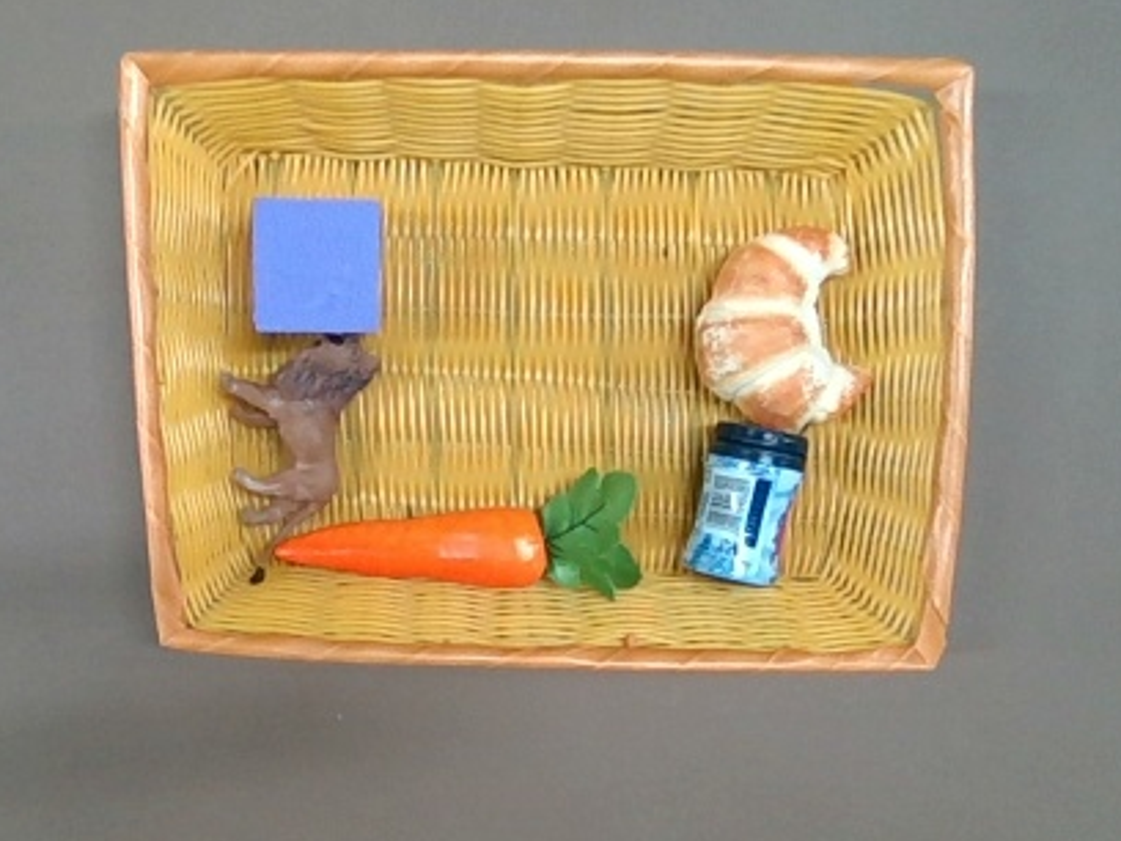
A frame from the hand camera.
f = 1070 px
The width across the basket works out to 395 millimeters.
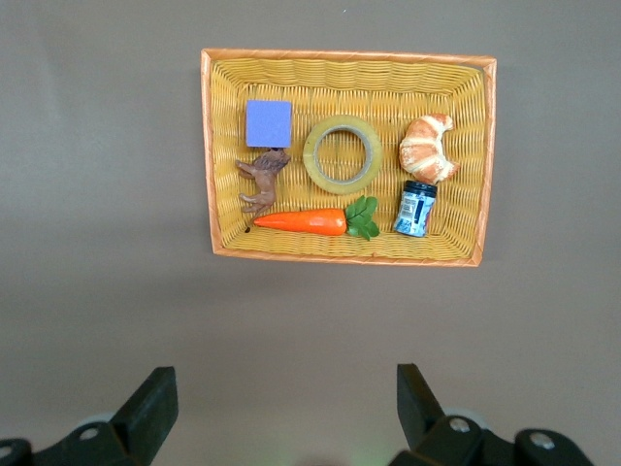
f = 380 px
The width across the tape works out to 113 millimeters.
